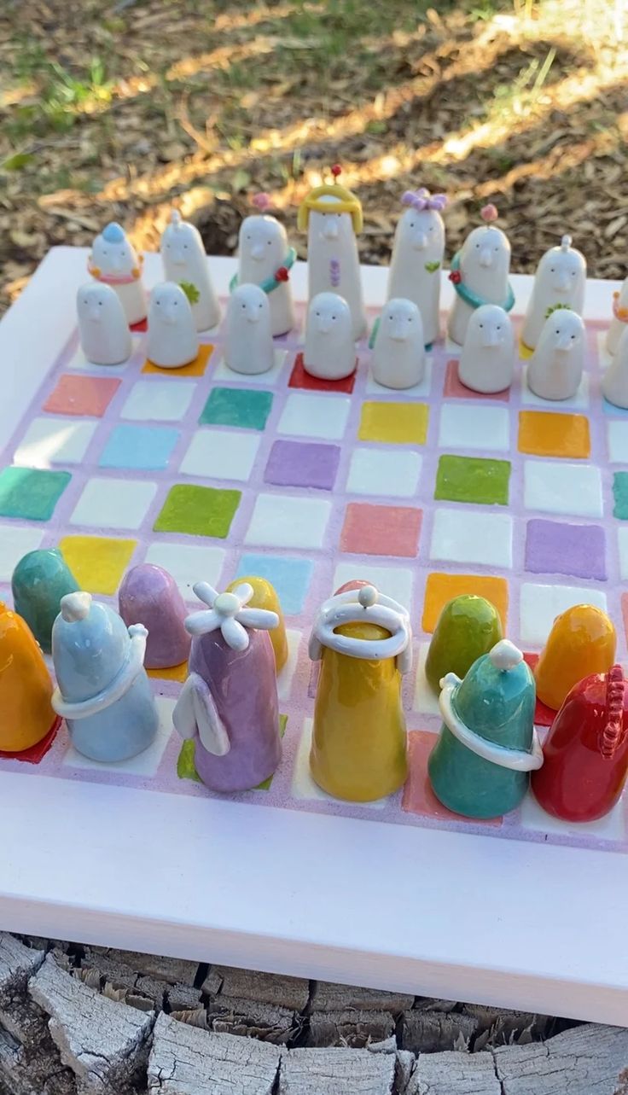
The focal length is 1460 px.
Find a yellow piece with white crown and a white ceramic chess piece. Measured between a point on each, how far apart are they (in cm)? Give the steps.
Yellow piece with white crown: at (360, 696), depth ≈ 49.4 cm
White ceramic chess piece: at (335, 247), depth ≈ 72.7 cm
Offset across the image ≈ 19.9 cm
Depth offset = 72.7 − 49.4 = 23.3 cm
Straight-line distance = √(offset across the image² + depth offset²) = √(19.9² + 23.3²) = 30.6 cm
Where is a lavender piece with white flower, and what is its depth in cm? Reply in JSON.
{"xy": [229, 691], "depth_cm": 49.4}
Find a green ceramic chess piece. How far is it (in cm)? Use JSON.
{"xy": [487, 737], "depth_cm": 49.6}
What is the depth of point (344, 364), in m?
0.719
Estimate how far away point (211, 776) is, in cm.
52.4
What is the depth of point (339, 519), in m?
0.638
